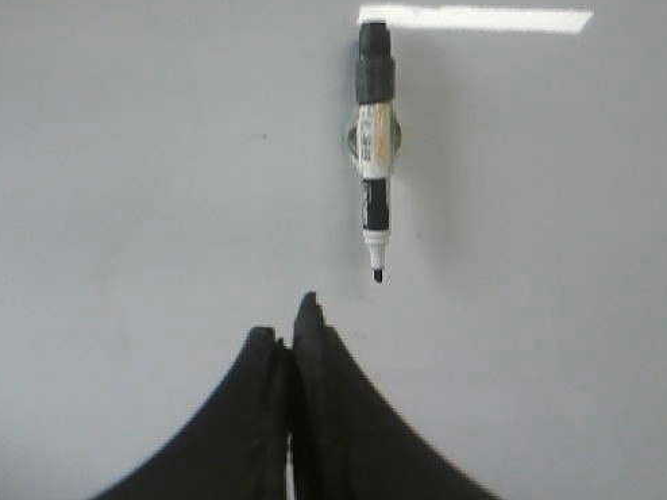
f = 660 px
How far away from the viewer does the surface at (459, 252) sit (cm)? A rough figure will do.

38 cm

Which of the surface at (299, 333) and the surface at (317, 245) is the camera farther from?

The surface at (317, 245)

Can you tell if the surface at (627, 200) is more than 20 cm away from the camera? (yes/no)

Yes

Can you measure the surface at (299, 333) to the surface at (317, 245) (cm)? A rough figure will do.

25 cm

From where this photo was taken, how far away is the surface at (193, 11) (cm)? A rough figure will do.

34 cm

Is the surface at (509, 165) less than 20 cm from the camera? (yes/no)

No

